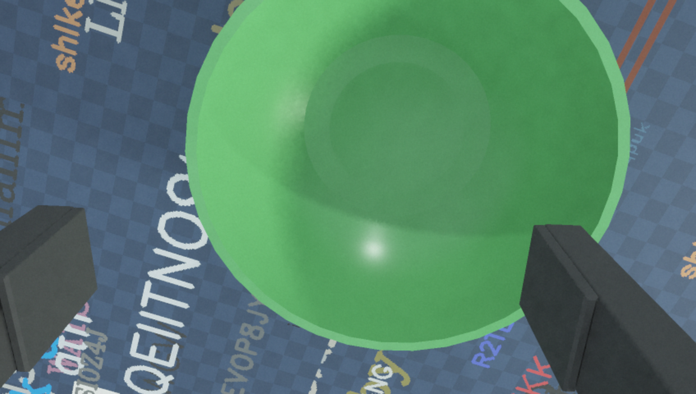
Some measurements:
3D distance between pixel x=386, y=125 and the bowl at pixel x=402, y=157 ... 1.3 cm
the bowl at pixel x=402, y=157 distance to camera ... 18.8 cm
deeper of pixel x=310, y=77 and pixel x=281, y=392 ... pixel x=281, y=392
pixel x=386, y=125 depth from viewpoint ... 18.4 cm
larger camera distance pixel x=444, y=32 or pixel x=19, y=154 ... pixel x=19, y=154
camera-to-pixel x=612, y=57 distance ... 13.3 cm
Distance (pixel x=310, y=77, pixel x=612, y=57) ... 8.8 cm
